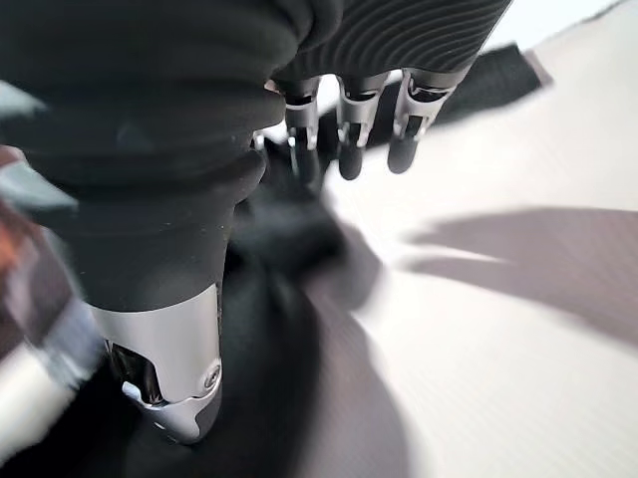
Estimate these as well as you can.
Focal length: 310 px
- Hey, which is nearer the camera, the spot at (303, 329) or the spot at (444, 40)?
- the spot at (444, 40)
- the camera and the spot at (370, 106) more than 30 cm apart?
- no
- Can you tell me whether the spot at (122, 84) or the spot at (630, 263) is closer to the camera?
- the spot at (122, 84)
